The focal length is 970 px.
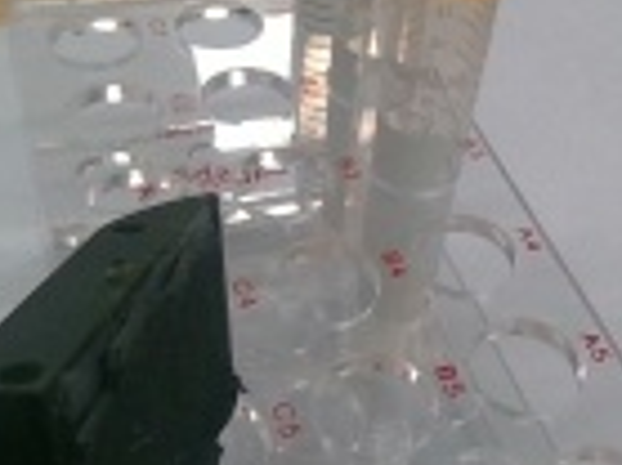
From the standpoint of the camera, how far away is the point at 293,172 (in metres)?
0.171

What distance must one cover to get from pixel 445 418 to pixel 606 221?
148 mm

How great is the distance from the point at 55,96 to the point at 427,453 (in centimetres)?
9.7

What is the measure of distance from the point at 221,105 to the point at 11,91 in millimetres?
134

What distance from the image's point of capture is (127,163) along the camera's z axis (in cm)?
17.2

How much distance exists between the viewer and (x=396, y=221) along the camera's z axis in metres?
0.163

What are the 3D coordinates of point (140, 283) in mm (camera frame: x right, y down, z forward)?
(-13, 4, 81)

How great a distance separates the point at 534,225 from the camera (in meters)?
0.162

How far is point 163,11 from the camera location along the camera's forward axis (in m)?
0.203

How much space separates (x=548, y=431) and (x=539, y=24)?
229 mm

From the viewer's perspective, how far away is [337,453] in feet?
0.429

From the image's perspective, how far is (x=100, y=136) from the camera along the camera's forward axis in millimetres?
177

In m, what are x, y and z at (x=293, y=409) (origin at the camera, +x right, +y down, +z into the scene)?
(-0.002, 0.024, 0.136)

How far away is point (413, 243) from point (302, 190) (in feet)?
0.073

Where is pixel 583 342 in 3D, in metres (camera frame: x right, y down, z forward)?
(0.042, 0.017, 0.144)

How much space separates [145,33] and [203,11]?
1.3 centimetres

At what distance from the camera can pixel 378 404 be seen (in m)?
0.137

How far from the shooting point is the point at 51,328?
74 millimetres
